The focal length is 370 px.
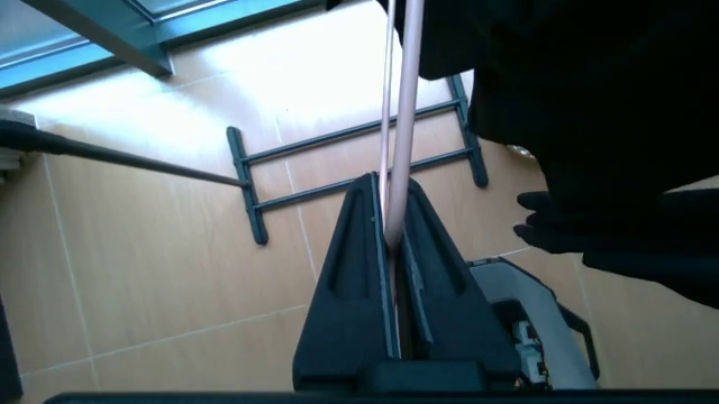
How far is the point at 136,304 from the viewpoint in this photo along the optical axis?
124.5 cm

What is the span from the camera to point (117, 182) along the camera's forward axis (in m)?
1.27

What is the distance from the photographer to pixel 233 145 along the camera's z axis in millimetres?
1224

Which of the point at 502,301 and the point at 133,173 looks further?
the point at 133,173

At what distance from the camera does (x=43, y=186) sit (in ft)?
4.22

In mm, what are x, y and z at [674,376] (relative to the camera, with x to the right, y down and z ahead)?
(1005, 553, 1123)

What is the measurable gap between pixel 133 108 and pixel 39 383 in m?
1.01

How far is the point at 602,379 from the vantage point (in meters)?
1.15

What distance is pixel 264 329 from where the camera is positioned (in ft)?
3.98

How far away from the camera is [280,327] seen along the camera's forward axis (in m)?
1.21

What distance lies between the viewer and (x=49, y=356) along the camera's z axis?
1255mm

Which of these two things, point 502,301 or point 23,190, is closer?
point 502,301

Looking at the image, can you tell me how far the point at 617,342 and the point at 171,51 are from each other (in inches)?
70.10

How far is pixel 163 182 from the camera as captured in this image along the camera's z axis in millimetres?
1259

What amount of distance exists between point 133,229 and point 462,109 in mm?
1197

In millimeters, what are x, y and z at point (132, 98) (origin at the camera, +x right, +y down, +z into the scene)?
(-788, -364, 1275)

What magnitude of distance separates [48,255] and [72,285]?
0.14 metres

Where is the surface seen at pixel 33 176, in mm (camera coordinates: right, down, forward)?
(-1156, -87, 1292)

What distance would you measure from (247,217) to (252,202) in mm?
56

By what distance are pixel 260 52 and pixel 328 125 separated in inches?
13.93

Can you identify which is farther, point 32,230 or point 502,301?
point 32,230
